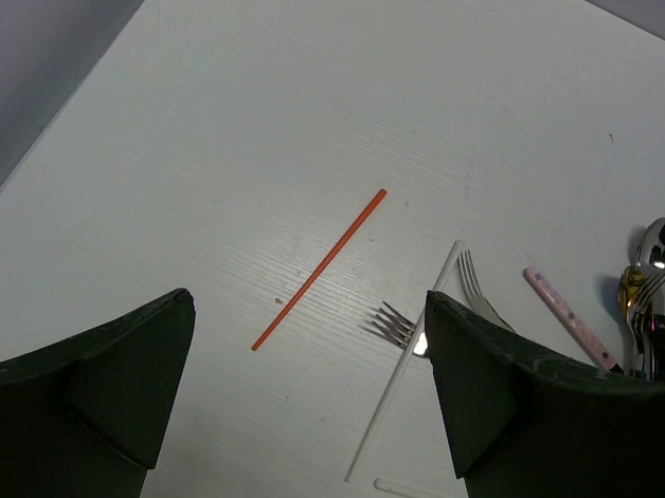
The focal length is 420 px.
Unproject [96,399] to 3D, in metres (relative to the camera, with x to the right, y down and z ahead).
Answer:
(-0.050, 0.032, 0.085)

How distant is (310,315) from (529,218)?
0.241m

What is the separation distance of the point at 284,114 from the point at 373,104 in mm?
91

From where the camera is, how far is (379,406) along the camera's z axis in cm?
34.9

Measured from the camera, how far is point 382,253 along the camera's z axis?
0.383 m

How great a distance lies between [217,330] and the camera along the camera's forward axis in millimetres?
342

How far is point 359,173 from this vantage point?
39.8 centimetres

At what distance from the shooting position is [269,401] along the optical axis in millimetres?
335

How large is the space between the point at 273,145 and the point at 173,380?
0.297 meters

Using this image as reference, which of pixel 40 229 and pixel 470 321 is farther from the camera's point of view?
pixel 40 229

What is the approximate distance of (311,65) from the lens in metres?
0.419

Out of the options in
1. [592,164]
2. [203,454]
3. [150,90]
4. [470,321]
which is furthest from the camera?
[592,164]

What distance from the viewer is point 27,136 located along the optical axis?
1.205 feet

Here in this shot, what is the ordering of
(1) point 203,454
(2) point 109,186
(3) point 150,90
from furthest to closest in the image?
1. (3) point 150,90
2. (2) point 109,186
3. (1) point 203,454

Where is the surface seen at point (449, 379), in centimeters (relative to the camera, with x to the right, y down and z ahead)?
(3.4, 3.7, 11.9)

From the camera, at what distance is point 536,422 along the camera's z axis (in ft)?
0.235

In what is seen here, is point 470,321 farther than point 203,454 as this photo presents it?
No

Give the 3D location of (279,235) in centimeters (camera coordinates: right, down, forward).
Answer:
(-4.8, -1.2, 37.1)

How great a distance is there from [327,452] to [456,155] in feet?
0.990

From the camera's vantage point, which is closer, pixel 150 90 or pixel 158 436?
pixel 158 436

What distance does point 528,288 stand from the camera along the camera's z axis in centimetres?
40.0

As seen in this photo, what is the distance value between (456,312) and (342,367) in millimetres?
250

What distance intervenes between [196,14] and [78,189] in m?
0.211
